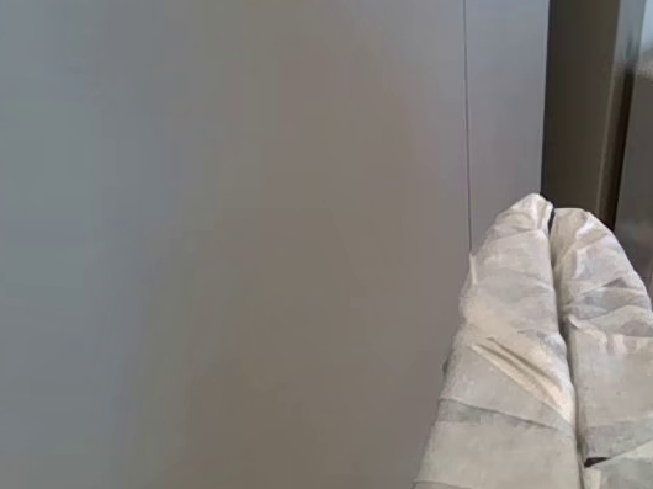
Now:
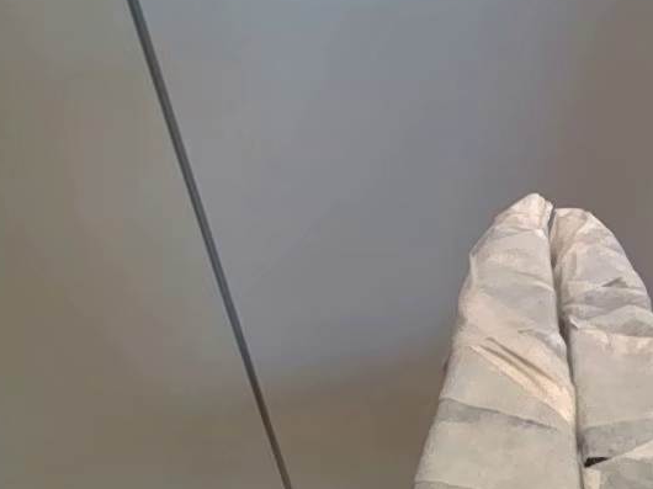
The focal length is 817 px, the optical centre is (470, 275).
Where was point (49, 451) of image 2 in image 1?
out of view
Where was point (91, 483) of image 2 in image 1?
out of view
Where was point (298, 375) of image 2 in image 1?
out of view
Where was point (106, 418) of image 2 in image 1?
out of view
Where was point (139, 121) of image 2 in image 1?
out of view
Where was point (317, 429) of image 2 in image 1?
out of view
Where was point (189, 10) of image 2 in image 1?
out of view
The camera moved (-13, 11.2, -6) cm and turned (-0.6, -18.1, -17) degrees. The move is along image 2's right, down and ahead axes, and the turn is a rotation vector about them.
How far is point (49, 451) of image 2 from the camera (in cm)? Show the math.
In image 1: out of view, so can't triangulate
Estimated depth ~ 48.0 cm
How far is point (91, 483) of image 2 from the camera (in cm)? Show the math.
In image 1: out of view, so can't triangulate
Estimated depth ~ 51.2 cm
